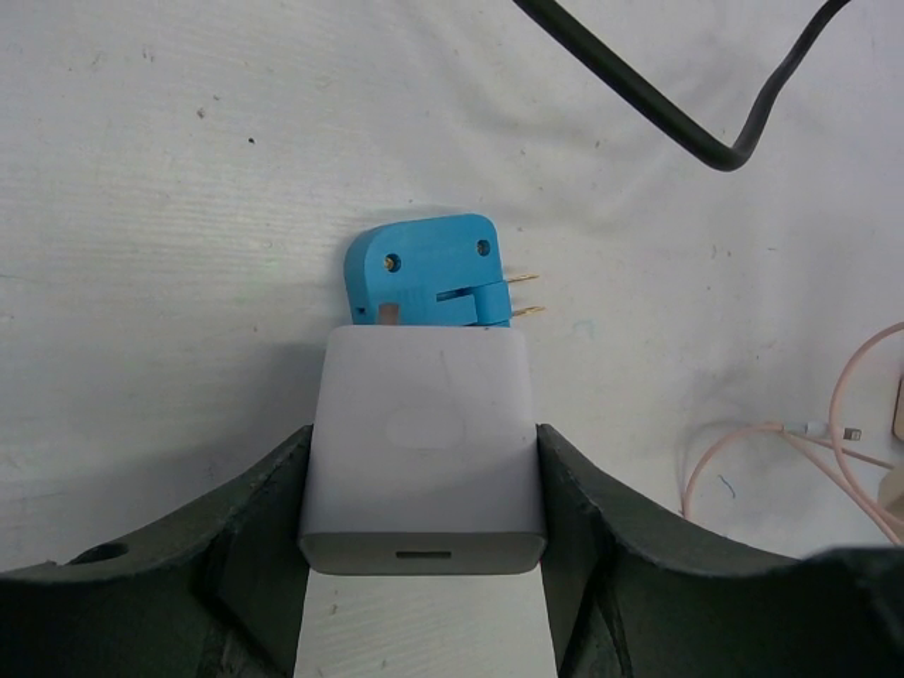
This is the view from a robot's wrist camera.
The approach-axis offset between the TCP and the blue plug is 5.8 centimeters.
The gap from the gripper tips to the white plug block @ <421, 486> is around 3.2 centimeters.
